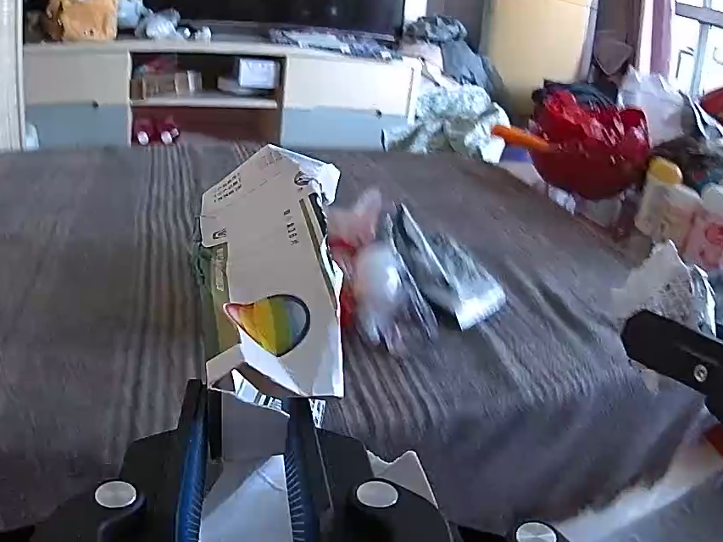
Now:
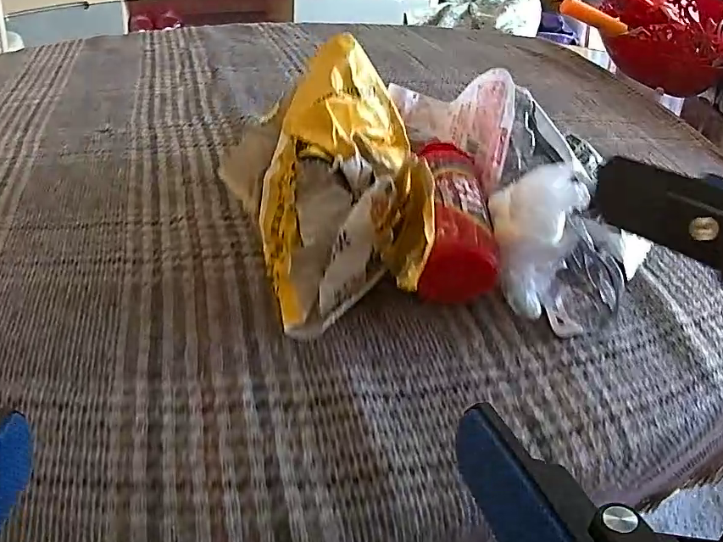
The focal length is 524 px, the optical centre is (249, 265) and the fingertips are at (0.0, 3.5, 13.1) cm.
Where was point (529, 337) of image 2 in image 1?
[372, 354]
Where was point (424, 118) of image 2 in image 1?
[331, 222]
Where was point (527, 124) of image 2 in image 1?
[395, 225]
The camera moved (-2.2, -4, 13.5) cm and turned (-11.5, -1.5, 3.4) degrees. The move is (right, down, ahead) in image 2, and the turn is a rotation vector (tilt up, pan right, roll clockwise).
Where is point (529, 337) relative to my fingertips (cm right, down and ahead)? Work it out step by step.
Same point in image 1: (372, 354)
Lens distortion: too large to triangulate
Depth by eye ≈ 17.8 cm
Right of the camera ≈ 10.7 cm
Down from the camera ≈ 2.8 cm
From the fingertips = (right, down, depth) − fingertips = (10.7, 2.8, 17.8) − (0.0, 3.5, 13.1) = (10.7, -0.7, 4.7) cm
Would closing now pinch that exact spot? no
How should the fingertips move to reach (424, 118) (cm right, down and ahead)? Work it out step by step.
Same point in image 1: (331, 222)
Lens distortion: too large to triangulate
Depth by eye ≈ 25.8 cm
Right of the camera ≈ 9.2 cm
Down from the camera ≈ -7.7 cm
From the fingertips = (right, down, depth) − fingertips = (9.2, -7.7, 25.8) − (0.0, 3.5, 13.1) = (9.2, -11.2, 12.7) cm
Would closing now pinch that exact spot? no
